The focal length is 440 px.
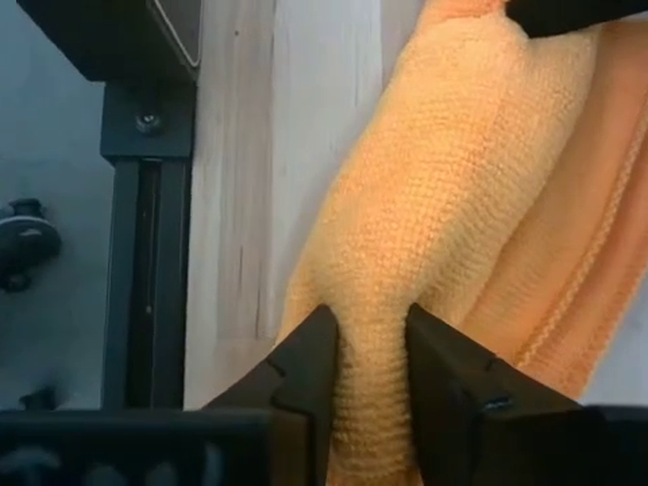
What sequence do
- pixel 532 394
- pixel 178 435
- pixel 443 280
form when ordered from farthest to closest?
pixel 443 280
pixel 532 394
pixel 178 435

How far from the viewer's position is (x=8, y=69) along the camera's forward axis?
0.107 m

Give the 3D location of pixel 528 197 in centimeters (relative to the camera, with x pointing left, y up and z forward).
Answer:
(-4.8, 1.1, 10.3)

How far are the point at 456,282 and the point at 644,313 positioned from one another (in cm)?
5.3

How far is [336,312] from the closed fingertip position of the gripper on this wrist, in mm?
16

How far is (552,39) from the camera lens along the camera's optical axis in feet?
0.349

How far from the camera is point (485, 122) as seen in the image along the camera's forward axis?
9.9 cm

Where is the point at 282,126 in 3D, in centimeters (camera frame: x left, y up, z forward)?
(1.0, 2.9, 10.9)

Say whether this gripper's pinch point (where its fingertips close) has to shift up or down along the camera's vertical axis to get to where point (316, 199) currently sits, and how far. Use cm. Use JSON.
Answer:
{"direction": "up", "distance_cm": 3.0}

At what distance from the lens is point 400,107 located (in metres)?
0.104

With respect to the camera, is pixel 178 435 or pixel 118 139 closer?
pixel 178 435

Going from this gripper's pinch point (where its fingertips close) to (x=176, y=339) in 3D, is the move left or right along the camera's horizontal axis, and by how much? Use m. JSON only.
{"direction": "left", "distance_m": 0.044}

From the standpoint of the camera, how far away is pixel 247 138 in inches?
4.25

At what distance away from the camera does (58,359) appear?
0.335ft

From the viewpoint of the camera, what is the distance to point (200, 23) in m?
0.110

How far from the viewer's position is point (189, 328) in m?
0.102

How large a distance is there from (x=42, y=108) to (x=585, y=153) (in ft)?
0.448

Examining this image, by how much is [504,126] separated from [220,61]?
70 millimetres

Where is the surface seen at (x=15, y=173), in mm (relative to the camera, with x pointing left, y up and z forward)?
(76, 17, 106)

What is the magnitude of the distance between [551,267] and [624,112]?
0.151ft

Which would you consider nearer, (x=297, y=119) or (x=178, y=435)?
(x=178, y=435)

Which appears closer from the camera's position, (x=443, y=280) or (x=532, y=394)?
(x=532, y=394)

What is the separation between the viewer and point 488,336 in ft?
0.344

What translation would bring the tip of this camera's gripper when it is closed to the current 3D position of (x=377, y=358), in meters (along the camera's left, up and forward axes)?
(-0.001, -0.005, -0.019)

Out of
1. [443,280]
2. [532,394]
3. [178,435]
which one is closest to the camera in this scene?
[178,435]

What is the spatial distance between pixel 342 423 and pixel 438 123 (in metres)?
0.068
